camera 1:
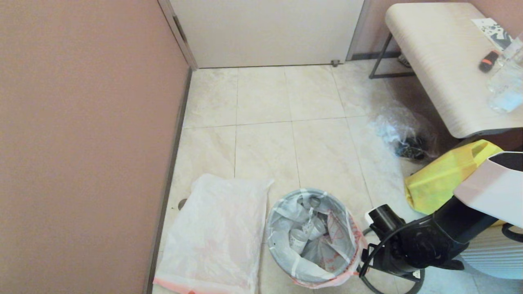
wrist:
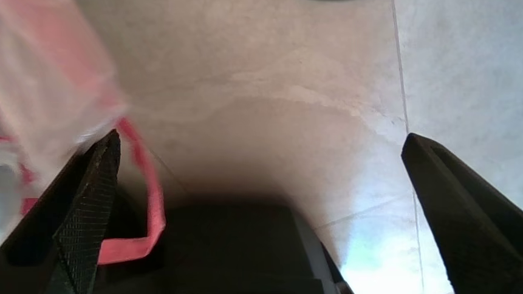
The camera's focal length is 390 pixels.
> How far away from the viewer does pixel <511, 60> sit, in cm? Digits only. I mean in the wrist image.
50.1
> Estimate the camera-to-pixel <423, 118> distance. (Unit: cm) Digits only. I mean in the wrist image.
54.2
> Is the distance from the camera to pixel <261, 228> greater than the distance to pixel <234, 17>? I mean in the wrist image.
yes
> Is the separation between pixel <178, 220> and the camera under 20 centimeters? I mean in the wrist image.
no
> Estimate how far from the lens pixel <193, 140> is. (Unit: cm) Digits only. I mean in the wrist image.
46.5
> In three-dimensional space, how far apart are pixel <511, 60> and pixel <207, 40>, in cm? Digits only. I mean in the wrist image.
37.6
